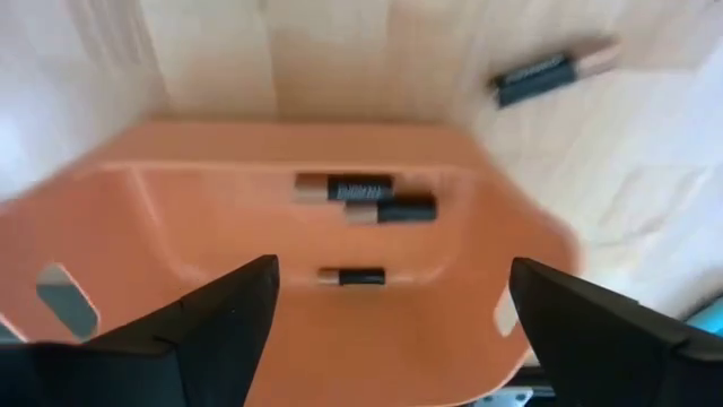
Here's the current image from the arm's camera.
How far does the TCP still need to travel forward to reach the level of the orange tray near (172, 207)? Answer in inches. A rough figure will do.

3 inches

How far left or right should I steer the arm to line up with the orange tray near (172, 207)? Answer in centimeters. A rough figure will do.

11 centimeters to the left

